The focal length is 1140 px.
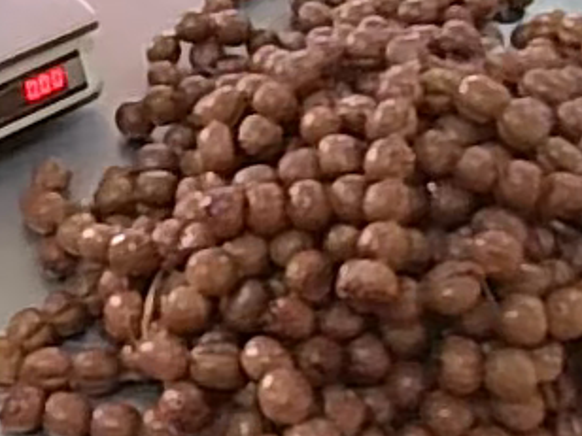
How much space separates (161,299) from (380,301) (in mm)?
169

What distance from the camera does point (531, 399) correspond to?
2.645 feet

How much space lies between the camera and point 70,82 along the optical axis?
104.1cm

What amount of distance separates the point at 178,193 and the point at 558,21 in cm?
43.1

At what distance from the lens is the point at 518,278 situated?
801 millimetres

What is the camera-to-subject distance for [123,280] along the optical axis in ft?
2.859

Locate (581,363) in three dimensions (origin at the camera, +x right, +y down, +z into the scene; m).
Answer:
(0.202, 0.101, 0.848)

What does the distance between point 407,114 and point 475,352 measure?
0.172m

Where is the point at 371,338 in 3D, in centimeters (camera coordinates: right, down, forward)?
(5.5, 8.4, 82.3)

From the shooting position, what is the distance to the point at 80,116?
107.5 cm

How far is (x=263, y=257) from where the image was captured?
838 millimetres

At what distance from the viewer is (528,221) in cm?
84.2

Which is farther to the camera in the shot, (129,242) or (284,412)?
(129,242)

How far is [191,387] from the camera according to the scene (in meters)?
0.812

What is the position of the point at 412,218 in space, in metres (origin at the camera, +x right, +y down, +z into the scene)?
(0.085, -0.001, 0.829)

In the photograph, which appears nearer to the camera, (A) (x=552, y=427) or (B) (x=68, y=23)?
(A) (x=552, y=427)

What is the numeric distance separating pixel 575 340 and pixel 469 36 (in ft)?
1.122

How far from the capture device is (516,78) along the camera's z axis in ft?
3.217

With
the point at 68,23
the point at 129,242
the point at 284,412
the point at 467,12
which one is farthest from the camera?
the point at 467,12

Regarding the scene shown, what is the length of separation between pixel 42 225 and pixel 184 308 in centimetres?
16.9

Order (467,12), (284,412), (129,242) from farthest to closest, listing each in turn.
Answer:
(467,12) > (129,242) > (284,412)

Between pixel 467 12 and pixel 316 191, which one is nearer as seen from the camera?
pixel 316 191

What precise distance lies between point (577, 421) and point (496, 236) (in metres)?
0.154
